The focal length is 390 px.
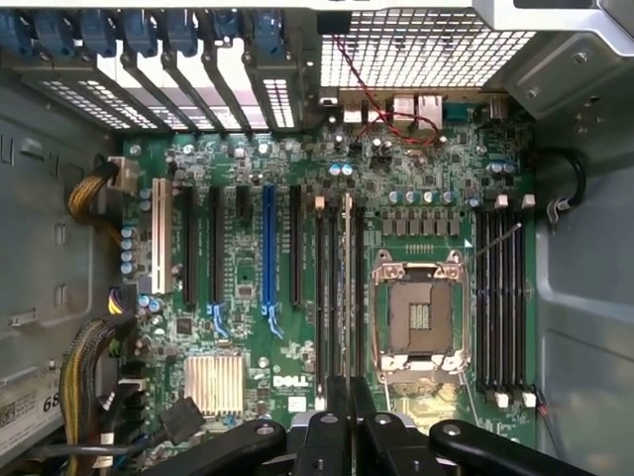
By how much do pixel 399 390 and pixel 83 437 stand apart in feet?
0.702

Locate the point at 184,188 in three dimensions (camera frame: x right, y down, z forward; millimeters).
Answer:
(-100, -41, 295)

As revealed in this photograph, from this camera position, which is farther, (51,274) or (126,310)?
(126,310)

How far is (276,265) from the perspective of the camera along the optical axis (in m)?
0.302

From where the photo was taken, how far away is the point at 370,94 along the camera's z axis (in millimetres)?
275

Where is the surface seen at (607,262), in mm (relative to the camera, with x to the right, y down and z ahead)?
(175, 12, 231)

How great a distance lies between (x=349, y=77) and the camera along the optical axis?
25.2 cm

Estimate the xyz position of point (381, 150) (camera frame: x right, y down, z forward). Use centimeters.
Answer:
(5.1, -7.1, 30.1)

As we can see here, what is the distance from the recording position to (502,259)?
299mm

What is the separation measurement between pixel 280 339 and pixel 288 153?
0.145 meters

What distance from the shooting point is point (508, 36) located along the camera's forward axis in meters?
0.201

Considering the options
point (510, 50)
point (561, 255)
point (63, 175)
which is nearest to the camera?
point (510, 50)

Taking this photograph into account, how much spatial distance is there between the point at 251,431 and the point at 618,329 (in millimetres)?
229

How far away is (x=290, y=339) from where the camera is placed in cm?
30.2

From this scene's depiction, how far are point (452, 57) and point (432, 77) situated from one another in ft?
0.091

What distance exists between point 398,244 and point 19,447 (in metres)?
0.268

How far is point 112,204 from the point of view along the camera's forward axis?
0.297 metres

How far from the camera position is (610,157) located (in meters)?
0.226

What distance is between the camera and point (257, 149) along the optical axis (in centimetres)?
30.4

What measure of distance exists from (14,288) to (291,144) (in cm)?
20.0

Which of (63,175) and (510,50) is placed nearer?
(510,50)

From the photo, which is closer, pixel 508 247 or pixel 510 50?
pixel 510 50

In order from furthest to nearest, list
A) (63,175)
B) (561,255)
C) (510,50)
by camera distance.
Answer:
(561,255)
(63,175)
(510,50)
